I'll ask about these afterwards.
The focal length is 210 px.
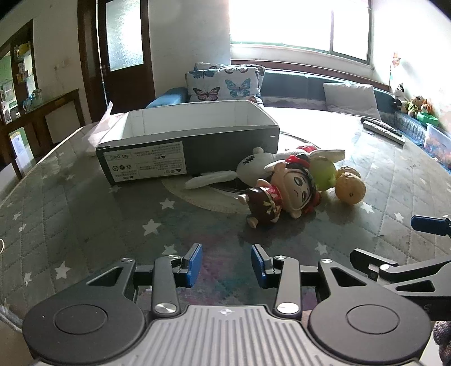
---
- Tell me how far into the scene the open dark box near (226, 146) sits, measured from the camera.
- about 28.9 centimetres
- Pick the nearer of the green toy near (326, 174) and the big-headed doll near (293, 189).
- the big-headed doll
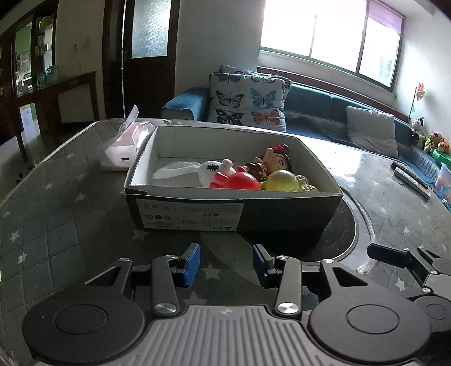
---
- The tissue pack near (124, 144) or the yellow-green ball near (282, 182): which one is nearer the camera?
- the yellow-green ball
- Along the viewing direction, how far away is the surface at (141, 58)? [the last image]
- about 184.2 centimetres
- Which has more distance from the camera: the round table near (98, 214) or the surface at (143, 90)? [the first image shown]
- the surface at (143, 90)
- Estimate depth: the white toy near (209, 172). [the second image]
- about 29.7 centimetres
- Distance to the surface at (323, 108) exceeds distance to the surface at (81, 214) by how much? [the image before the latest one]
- about 152.3 centimetres
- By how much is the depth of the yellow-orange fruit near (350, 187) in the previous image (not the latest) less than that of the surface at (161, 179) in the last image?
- 8.3 centimetres
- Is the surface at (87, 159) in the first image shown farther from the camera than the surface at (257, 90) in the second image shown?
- no
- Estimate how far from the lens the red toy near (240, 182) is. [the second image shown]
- about 25.3 centimetres
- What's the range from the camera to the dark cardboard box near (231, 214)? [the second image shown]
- about 24.3 centimetres
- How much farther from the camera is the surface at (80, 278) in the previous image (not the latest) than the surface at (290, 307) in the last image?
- 10.7 centimetres
